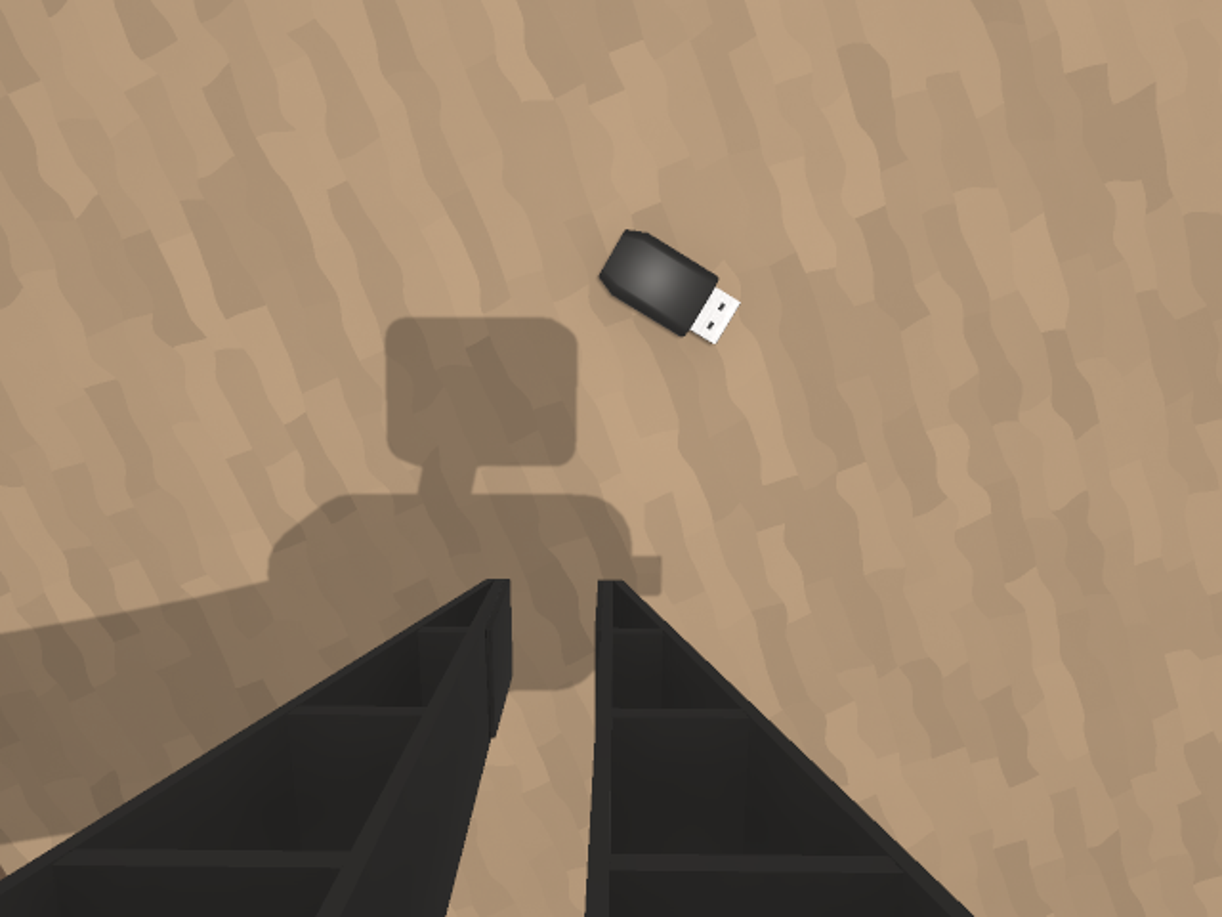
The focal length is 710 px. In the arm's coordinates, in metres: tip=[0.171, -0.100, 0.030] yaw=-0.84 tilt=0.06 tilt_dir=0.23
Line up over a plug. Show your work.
Plug: at (667, 287)
Where the gripper would land: (573, 494)
Error right in the picture ≈ 0.028 m
Error up in the picture ≈ 0.062 m
Picture right, in the arm's axes = (cos(yaw), sin(yaw)) = (cos(-0.84), sin(-0.84)) = (0.667, -0.745)
Picture up, in the arm's axes = (-sin(yaw), cos(yaw)) = (0.745, 0.667)
Move = error right · picture right + error up · picture up = 0.028 · (0.667, -0.745) + 0.062 · (0.745, 0.667) = (0.065, 0.020) m
Goal = tip + move = (0.171, -0.100) + (0.065, 0.020) = (0.236, -0.080) m
Distance to move = √(0.065² + 0.020²) = 0.068 m
Lined up already (within 0.02 m)? 0.068 ≥ 0.02, so no
